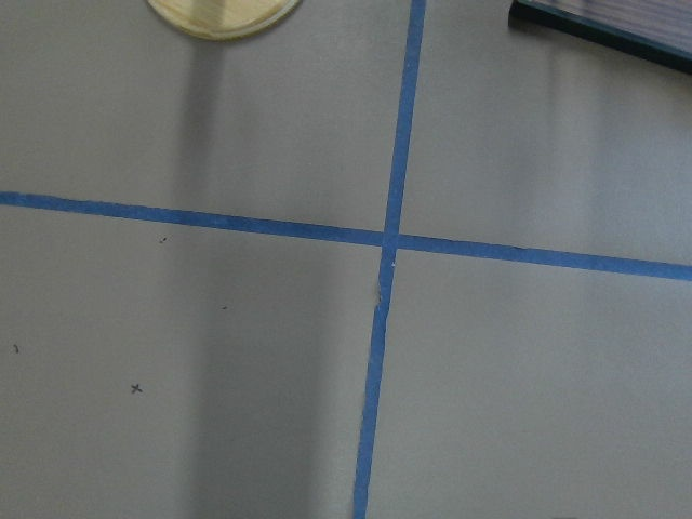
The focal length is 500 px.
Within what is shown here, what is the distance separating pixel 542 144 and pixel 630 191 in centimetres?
6.7

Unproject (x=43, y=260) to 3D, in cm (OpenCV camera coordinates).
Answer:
(-21.9, 0.2, 36.0)

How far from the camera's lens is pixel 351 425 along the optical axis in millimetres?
344

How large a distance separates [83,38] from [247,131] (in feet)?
0.459

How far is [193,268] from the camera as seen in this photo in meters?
0.353

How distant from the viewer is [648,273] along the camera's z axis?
1.099ft

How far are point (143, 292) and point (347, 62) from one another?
217 mm

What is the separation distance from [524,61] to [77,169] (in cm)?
32.5

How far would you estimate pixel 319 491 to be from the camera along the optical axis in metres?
0.344

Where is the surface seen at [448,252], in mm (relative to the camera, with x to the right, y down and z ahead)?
(69, -4, 343)

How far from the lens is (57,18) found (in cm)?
36.4

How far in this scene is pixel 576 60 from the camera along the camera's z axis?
341mm

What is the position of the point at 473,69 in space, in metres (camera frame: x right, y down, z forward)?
(0.087, -0.130, 0.345)

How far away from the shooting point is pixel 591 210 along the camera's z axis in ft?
1.109

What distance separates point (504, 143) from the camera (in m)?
0.342

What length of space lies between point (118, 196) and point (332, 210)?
0.154 meters

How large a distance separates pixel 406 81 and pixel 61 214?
263 mm

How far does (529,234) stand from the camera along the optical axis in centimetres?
34.0
